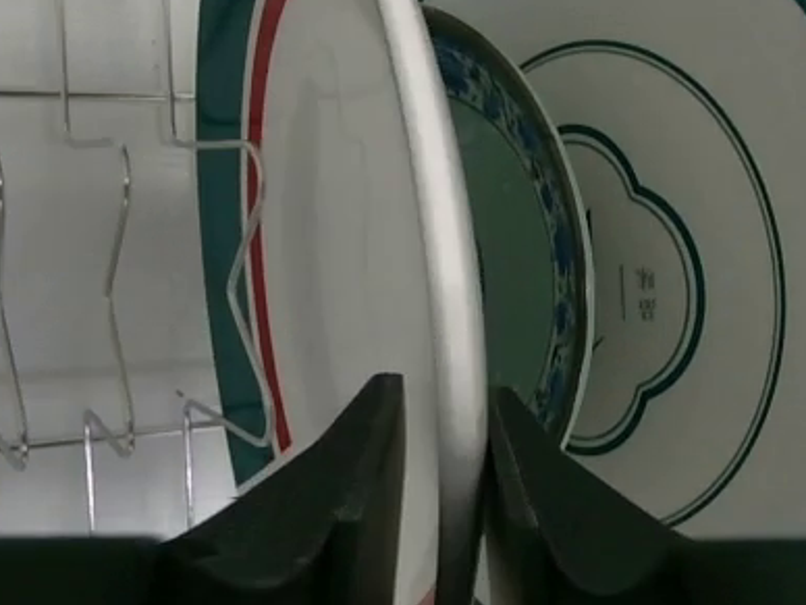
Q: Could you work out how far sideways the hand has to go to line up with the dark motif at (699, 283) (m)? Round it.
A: 0.06 m to the right.
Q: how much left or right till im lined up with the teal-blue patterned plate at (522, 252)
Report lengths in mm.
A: 21 mm to the right.
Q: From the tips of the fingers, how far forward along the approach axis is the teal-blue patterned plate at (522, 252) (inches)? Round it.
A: Approximately 2 in.
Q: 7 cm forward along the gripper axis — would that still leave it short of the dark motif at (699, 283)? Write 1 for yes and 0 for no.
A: 0
